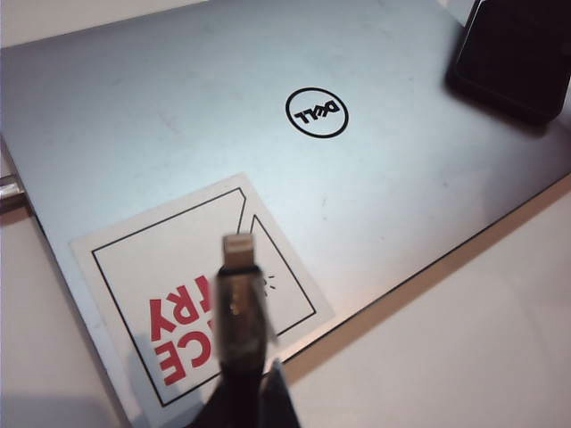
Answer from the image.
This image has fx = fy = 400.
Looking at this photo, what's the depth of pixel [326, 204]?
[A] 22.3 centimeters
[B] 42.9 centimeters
A
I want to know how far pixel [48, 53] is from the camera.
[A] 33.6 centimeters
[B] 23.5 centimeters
B
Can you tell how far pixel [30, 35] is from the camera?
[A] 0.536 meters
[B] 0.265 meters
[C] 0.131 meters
B
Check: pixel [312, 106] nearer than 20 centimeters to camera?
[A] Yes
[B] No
B
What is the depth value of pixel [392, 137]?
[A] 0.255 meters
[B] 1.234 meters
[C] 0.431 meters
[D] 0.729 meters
A
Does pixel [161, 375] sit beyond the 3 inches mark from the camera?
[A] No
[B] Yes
B
